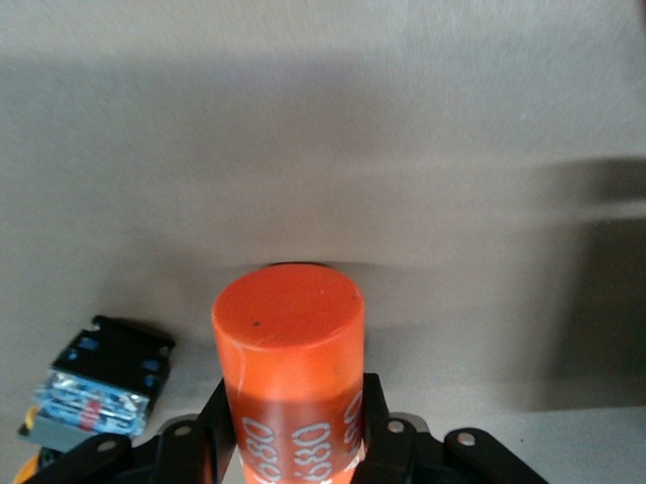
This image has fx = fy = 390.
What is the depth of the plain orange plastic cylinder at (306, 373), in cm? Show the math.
Actual size ≈ 4.2 cm
Edges: (223, 373), (362, 373)
Size in pixels = 362 − 223 = 139 px
Depth = focal length × actual size ÷ size in pixels = 390 × 4.2 ÷ 139 = 11.8 cm
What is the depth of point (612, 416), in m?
0.18
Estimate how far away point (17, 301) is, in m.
0.14
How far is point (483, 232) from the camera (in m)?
0.14
